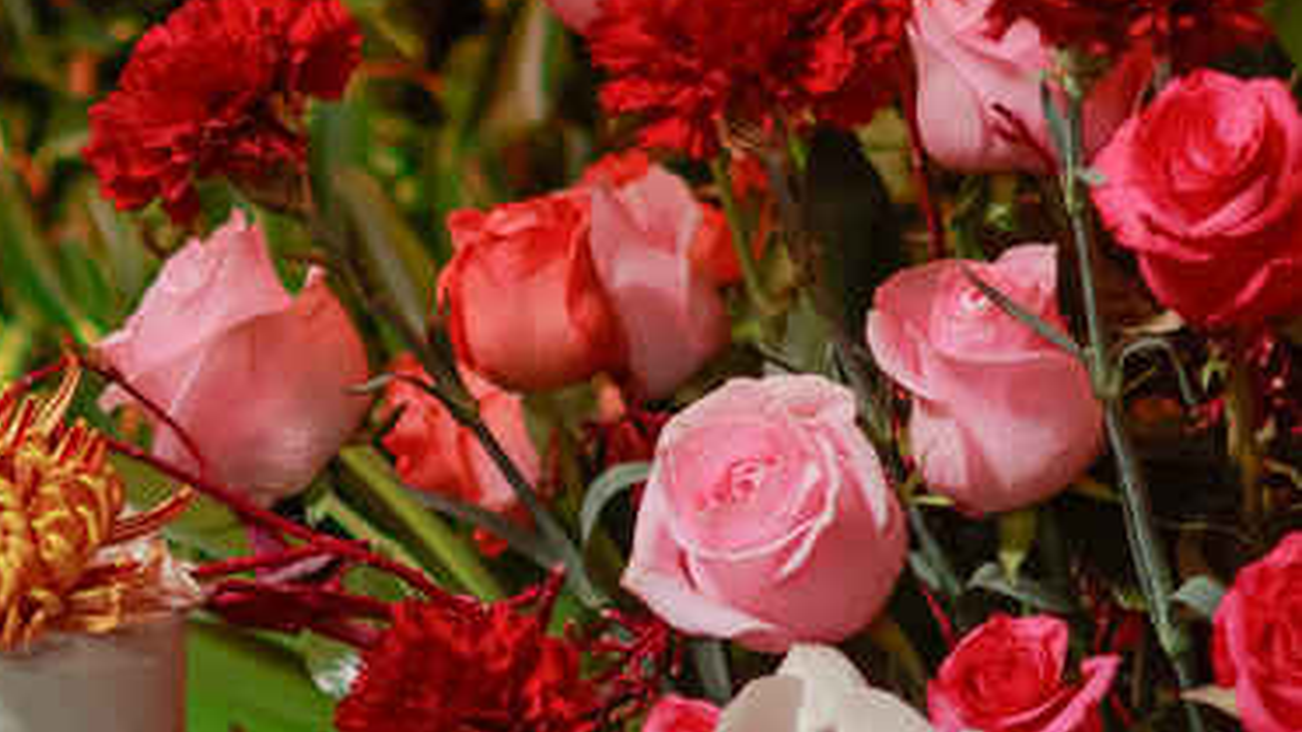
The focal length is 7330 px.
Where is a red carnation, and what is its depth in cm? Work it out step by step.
Location: (750, 33)
Opposite edges: (589, 54), (904, 12)
Apparent size = √((904 − 589)² + (54 − 12)²) = 318 px
Physical size ≈ 6.9 cm
Distance = focal length × physical size ÷ apparent size = 7330 × 6.9 ÷ 318 = 159.0 cm
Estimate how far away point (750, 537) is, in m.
1.59
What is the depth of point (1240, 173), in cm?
155.9
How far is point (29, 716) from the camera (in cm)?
160.0
